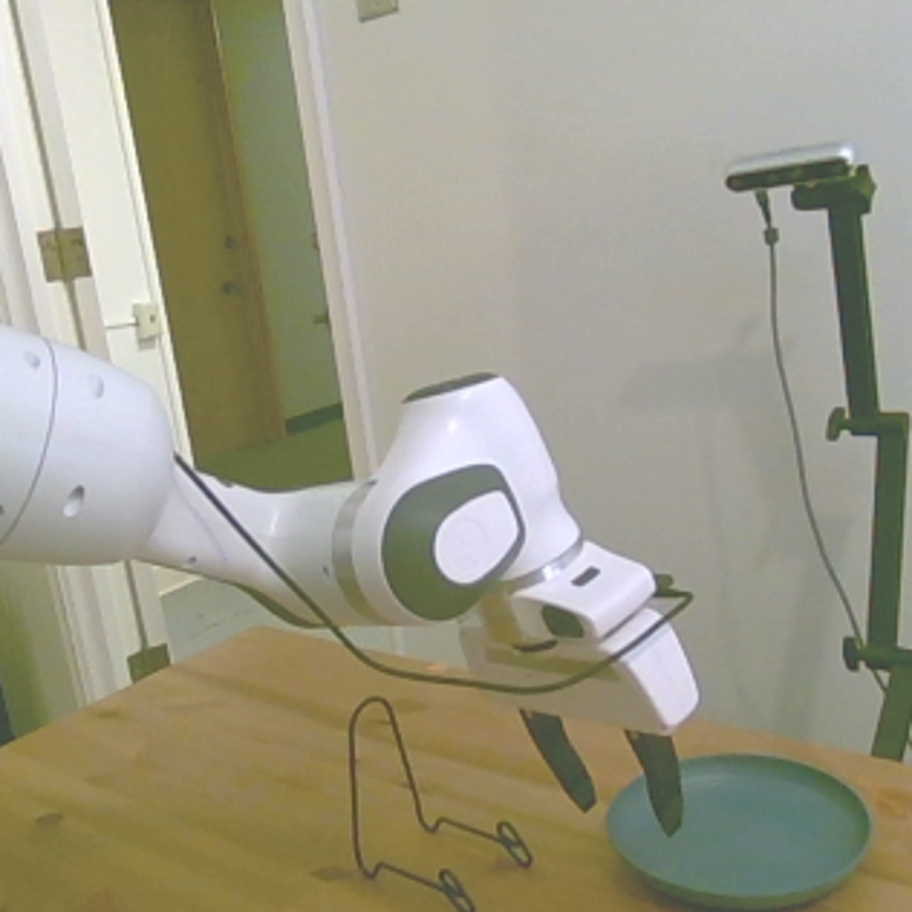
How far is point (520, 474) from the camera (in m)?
0.726
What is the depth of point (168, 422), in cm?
56.2
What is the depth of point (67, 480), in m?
0.511
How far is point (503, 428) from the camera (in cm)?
72.1
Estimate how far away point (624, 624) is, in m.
0.718
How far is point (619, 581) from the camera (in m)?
0.727
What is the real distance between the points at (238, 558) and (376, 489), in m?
0.101
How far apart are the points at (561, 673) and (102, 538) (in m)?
0.361
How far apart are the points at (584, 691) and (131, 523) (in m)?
0.357
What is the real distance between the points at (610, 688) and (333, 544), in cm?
20.9
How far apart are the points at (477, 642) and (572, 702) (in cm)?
9.3
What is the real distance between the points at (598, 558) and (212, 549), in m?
0.252
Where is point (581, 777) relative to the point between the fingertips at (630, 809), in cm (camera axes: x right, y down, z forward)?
-3.2, -1.7, 2.6
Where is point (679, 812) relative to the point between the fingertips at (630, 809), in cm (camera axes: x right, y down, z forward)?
2.7, -0.9, -4.1
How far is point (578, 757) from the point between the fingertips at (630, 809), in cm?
5.4
